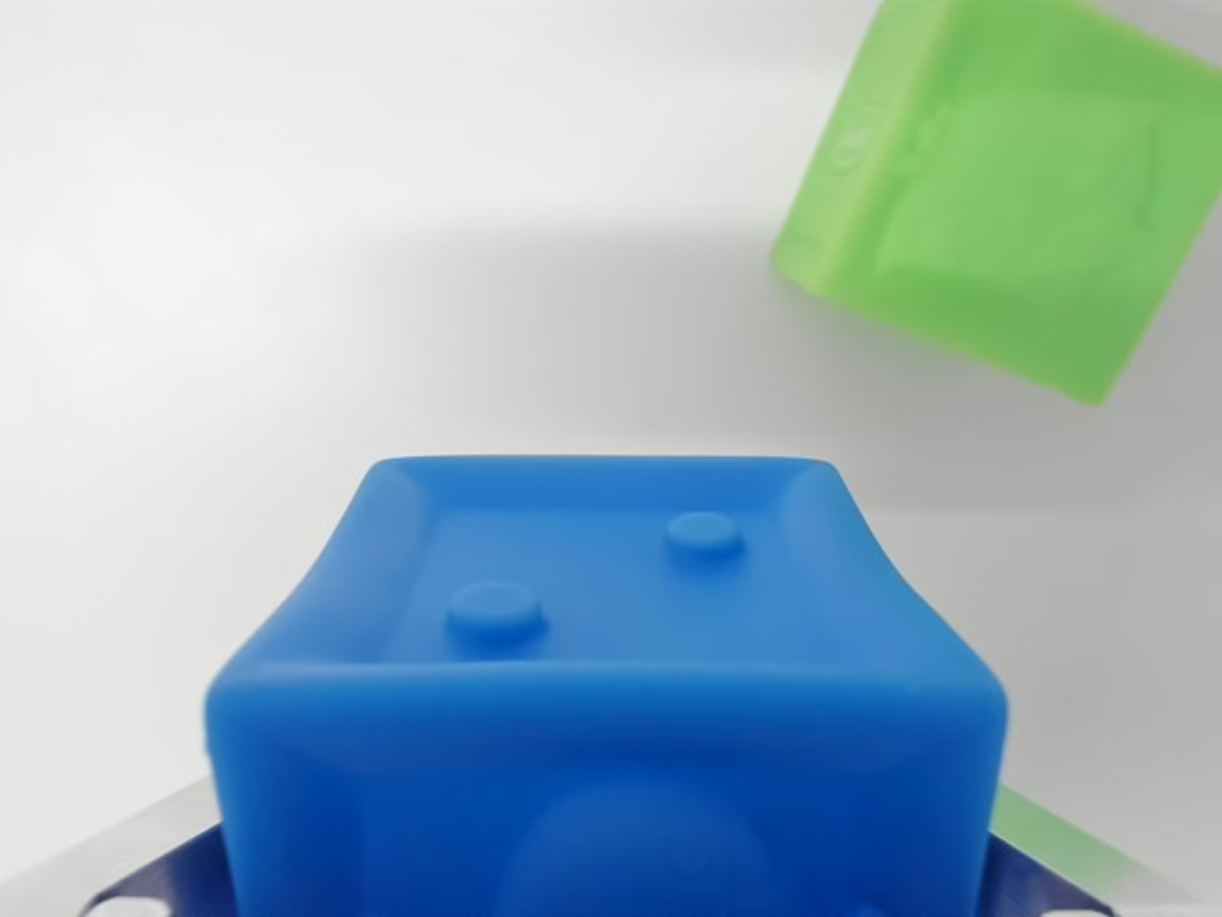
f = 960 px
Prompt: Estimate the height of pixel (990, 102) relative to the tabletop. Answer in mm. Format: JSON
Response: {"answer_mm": 53}

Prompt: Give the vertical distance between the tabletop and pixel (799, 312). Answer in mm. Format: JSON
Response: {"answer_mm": 0}

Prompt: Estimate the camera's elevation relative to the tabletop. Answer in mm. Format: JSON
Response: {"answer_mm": 212}

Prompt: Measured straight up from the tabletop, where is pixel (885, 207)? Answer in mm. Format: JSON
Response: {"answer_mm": 53}

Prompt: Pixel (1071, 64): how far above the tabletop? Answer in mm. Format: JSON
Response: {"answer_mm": 52}

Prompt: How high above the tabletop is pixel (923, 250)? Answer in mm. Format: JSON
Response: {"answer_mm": 53}

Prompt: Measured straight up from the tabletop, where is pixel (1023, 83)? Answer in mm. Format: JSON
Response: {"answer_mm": 53}

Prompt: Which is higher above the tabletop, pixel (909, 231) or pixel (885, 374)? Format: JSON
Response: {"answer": "pixel (909, 231)"}

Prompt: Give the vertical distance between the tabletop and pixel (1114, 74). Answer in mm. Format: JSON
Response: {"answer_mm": 52}

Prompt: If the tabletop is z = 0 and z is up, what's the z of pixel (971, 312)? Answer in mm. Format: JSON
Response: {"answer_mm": 53}

